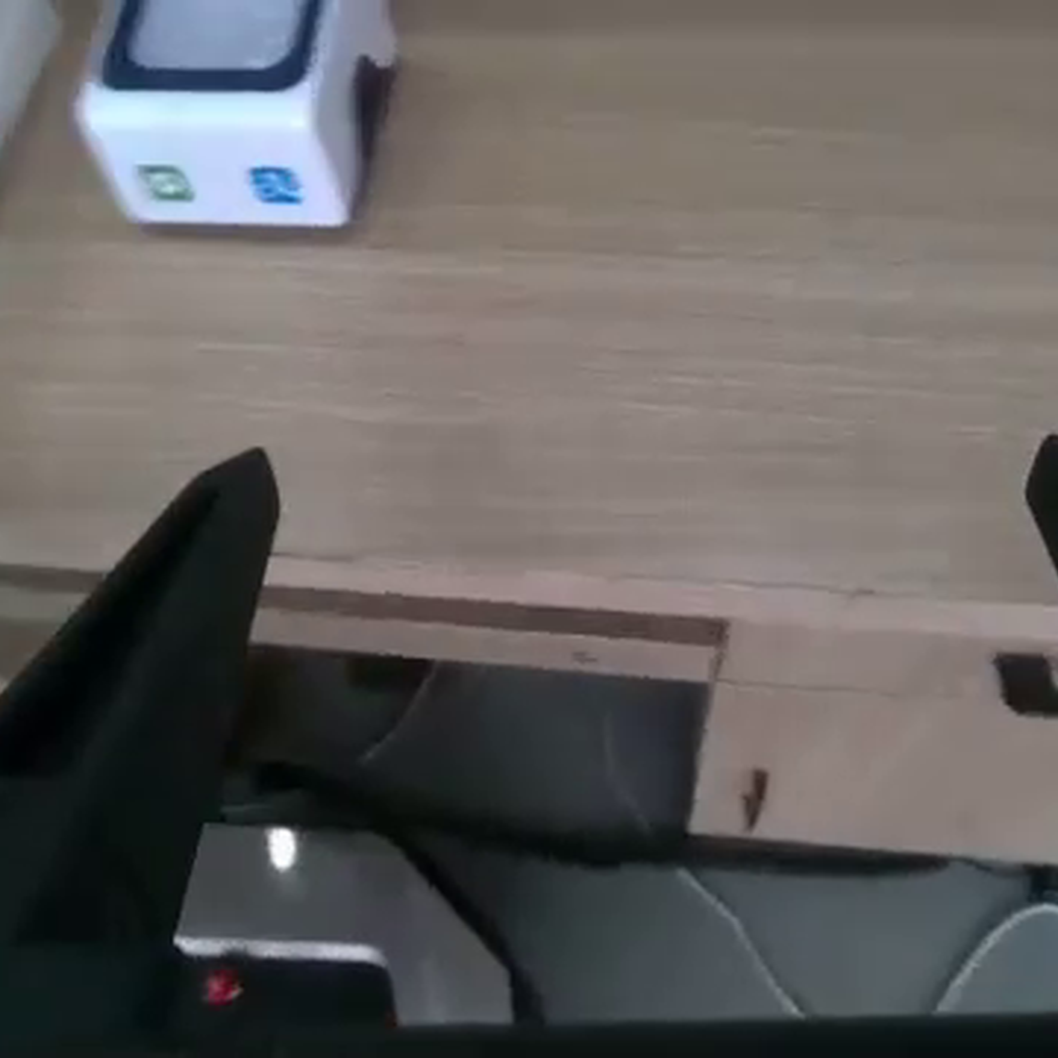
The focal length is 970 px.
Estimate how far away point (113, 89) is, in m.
0.327
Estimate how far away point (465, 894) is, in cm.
83.7
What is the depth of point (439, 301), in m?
0.354
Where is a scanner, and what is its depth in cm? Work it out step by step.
Pixel: (236, 119)
Opposite edges: (77, 114), (383, 114)
Size in the image = 383 - 77 = 306 px
Real size ≈ 10.8 cm
Depth = focal length · real size / size in the image = 970 · 10.8 / 306 = 34.2 cm
